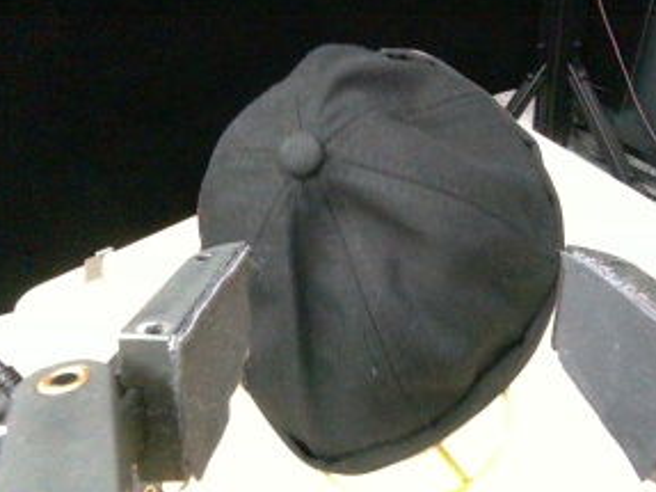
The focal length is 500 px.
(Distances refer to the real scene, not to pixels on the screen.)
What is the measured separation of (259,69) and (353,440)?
109.9 cm

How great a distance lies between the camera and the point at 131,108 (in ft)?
3.625

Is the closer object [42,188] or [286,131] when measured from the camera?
[286,131]

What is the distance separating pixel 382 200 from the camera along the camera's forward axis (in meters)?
0.173

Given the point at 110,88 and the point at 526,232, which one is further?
the point at 110,88

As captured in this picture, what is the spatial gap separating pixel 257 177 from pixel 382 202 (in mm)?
49

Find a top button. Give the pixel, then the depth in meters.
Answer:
(300, 154), 0.175 meters

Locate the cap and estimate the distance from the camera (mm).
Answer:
(396, 248), 176 mm

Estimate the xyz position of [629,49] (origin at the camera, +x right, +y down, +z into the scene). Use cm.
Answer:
(77.6, -50.5, 122.2)

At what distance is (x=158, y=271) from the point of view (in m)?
0.534

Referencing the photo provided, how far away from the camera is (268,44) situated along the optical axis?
113.5cm

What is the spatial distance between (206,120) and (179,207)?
0.254 metres

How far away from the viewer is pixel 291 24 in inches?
44.44

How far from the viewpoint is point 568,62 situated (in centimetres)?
132.8

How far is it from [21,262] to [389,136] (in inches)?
51.71

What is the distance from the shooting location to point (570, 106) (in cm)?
142.8

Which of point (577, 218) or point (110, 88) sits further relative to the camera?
point (110, 88)

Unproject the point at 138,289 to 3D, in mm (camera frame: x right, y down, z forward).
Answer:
(-195, 45, 522)

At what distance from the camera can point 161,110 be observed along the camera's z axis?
113.5cm
